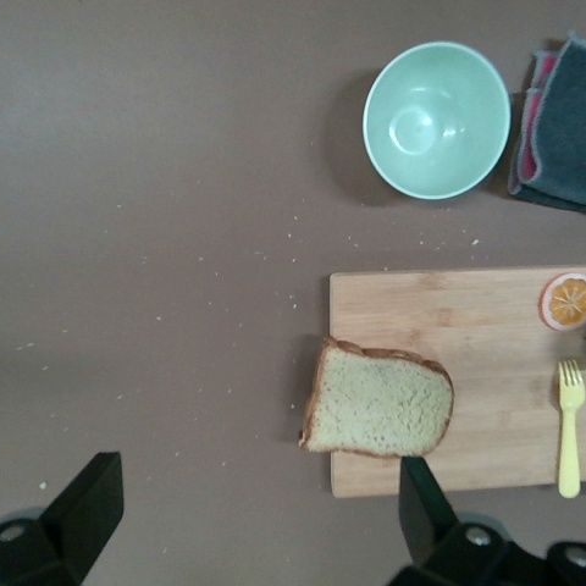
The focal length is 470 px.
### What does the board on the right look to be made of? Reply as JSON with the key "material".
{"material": "wood"}

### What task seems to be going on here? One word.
Tidying

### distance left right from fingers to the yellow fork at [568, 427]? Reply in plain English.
Roughly 299 mm right.

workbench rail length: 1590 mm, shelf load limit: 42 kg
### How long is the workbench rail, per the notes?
1590 mm

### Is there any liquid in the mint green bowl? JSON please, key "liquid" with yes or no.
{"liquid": "no"}

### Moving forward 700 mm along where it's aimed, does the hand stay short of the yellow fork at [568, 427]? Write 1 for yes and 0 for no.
0

